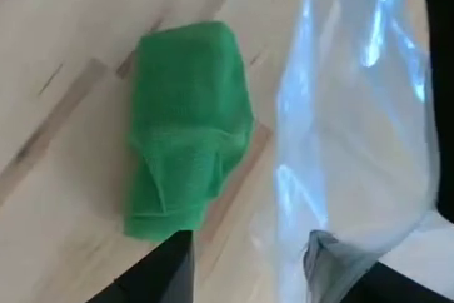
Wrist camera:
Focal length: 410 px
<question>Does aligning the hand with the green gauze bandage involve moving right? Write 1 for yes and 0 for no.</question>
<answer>0</answer>
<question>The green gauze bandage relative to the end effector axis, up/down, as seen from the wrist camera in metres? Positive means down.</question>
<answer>-0.016</answer>
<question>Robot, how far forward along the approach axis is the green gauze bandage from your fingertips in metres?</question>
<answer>0.107</answer>
